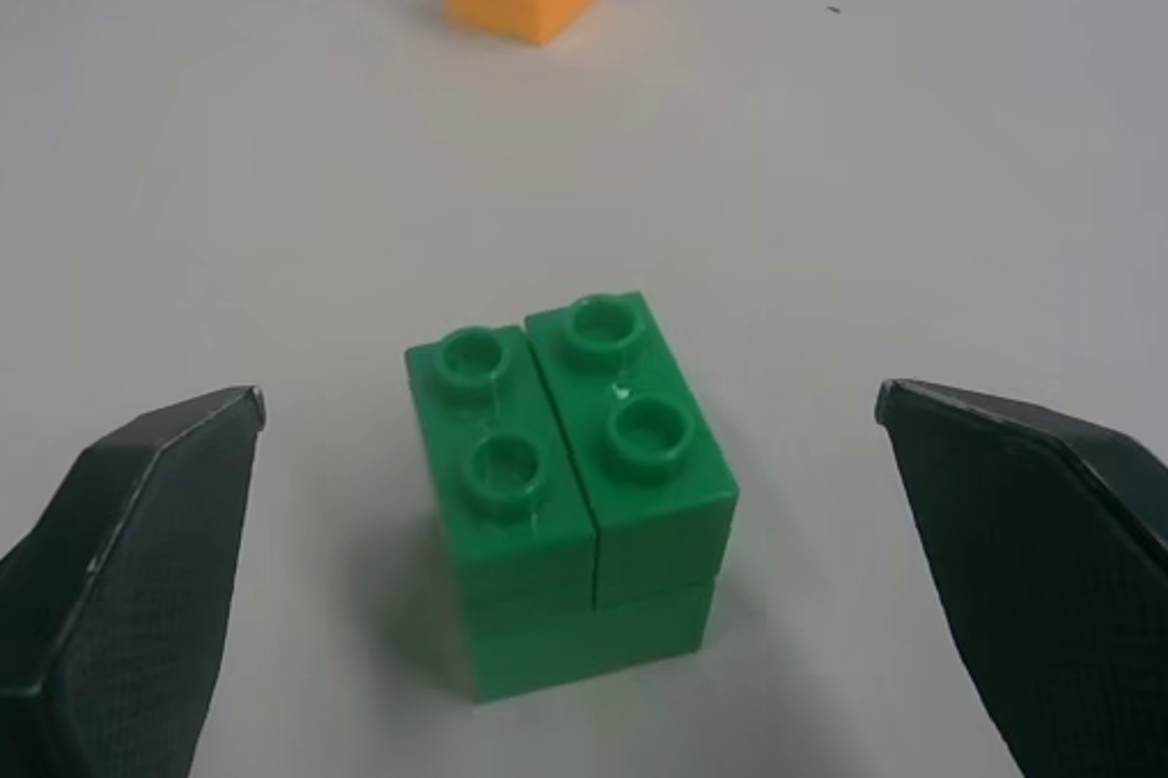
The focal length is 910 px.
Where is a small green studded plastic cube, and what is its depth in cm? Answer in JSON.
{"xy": [652, 471], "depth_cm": 9.4}
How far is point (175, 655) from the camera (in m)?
0.073
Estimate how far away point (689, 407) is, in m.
0.100
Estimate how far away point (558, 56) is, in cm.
21.6
